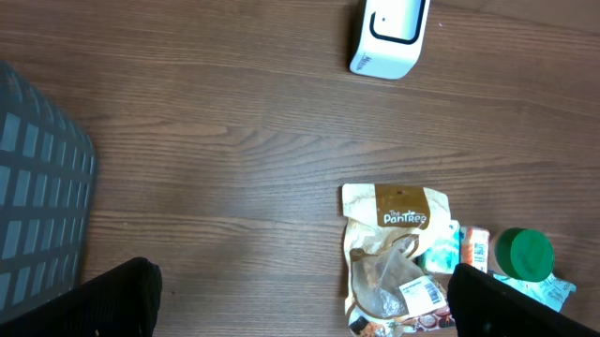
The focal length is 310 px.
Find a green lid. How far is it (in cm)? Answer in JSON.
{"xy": [523, 246], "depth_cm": 37.9}
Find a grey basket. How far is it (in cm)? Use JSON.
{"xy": [49, 160], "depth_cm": 25.5}
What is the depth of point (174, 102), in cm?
41.3
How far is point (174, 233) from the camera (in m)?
0.389
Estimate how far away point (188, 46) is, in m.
0.429
